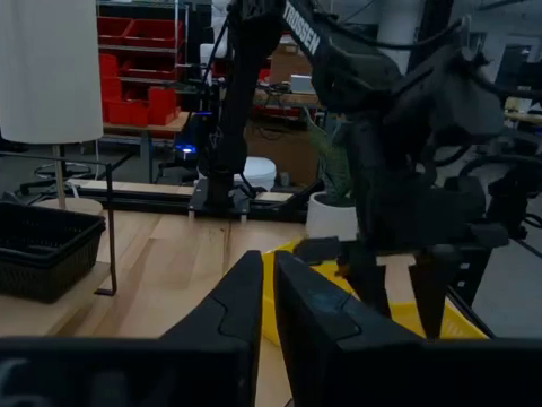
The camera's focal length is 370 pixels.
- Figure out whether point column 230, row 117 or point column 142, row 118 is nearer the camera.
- point column 230, row 117
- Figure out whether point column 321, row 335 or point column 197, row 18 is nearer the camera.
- point column 321, row 335
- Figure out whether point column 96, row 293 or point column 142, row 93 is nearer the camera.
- point column 96, row 293
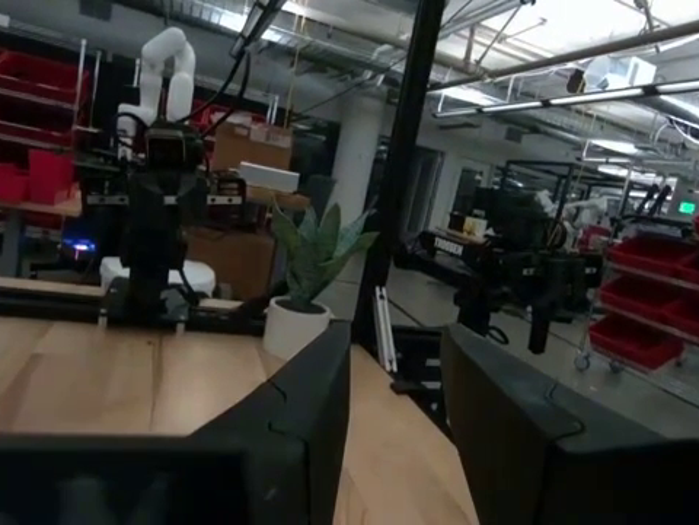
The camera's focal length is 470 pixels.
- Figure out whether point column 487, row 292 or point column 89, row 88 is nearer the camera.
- point column 487, row 292
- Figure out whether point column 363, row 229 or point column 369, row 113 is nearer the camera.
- point column 363, row 229
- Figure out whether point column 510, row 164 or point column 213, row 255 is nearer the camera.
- point column 213, row 255
